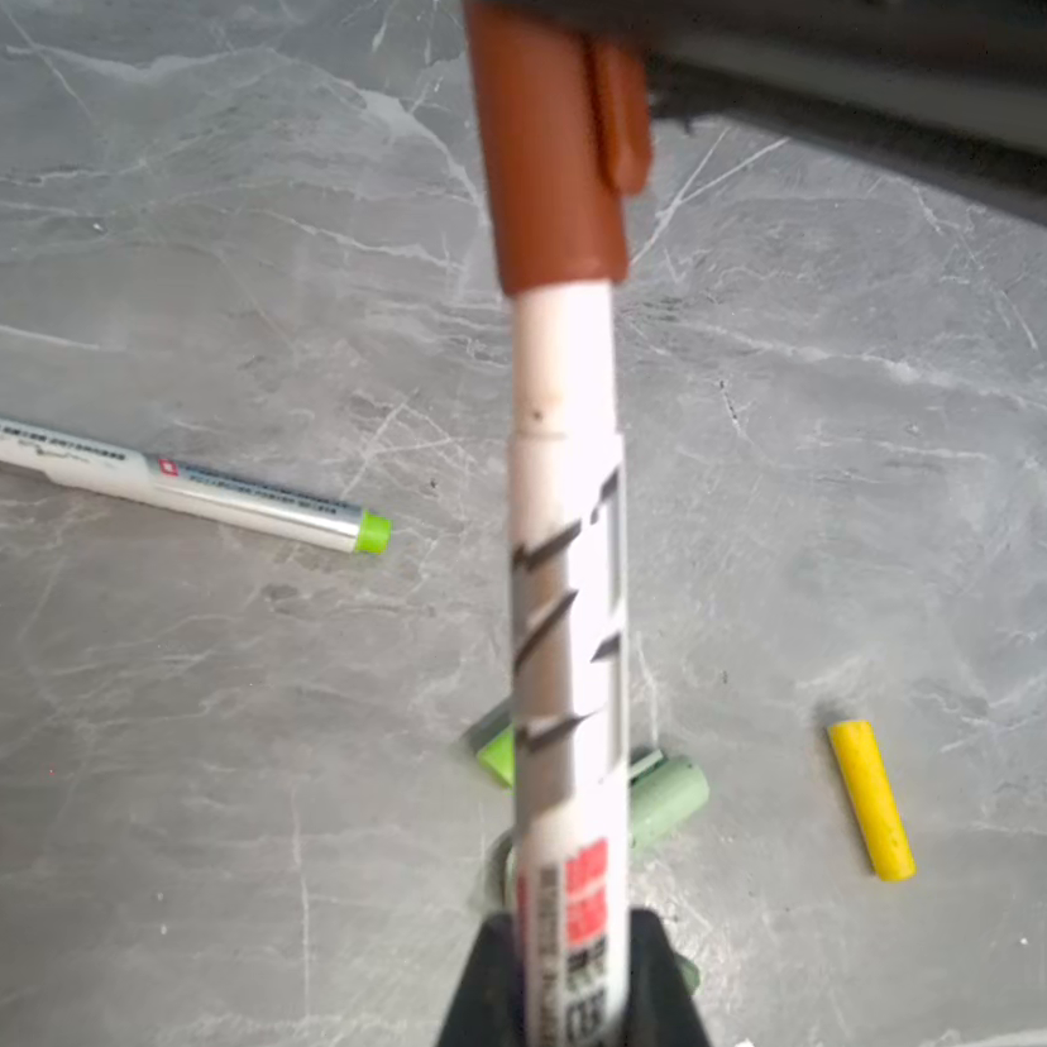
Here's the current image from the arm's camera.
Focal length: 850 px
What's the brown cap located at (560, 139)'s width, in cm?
1.3 centimetres

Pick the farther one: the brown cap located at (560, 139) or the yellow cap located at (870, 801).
The yellow cap

